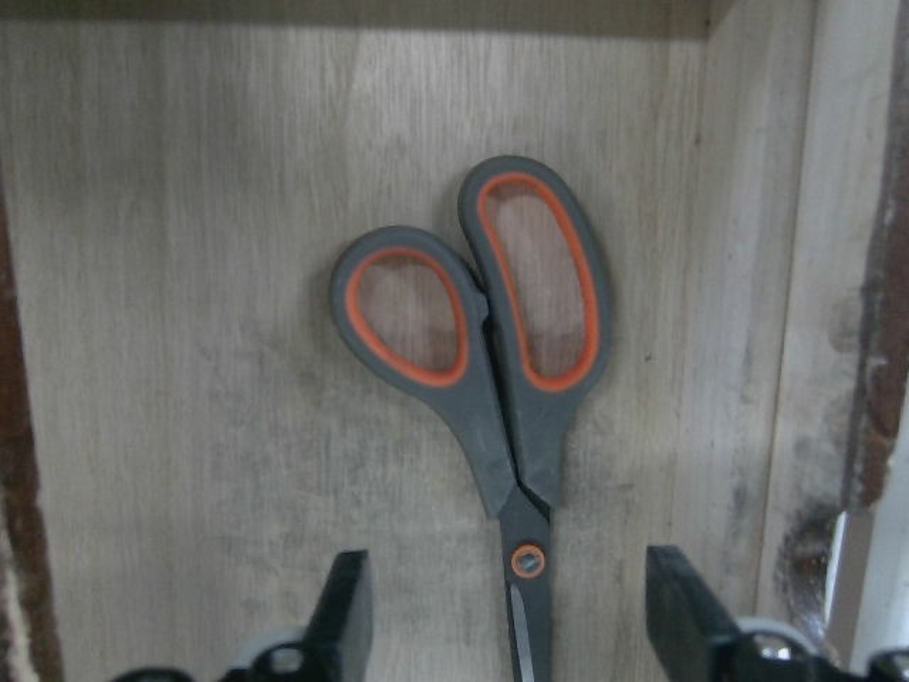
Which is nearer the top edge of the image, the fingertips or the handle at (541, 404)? The handle at (541, 404).
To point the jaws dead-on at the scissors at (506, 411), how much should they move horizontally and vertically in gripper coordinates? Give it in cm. 0.2 cm to the right, 3.4 cm up.
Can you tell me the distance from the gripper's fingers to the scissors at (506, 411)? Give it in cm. About 5.2 cm.
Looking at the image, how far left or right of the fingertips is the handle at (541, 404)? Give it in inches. 0.5 in to the right.
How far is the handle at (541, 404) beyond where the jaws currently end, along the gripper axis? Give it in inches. About 1.5 in.
